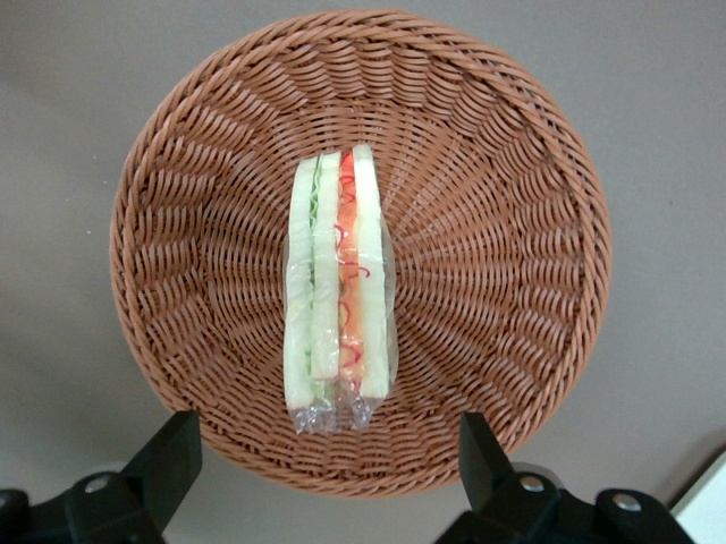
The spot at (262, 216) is 16 millimetres above the table.
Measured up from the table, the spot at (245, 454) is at 55 millimetres.
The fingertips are 157 millimetres off the table.
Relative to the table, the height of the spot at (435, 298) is 17 millimetres.
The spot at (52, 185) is 0 millimetres above the table.
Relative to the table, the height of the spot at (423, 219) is 18 millimetres.
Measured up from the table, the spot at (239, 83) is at 46 millimetres.
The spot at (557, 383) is 61 millimetres above the table.
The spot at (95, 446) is 0 millimetres above the table.
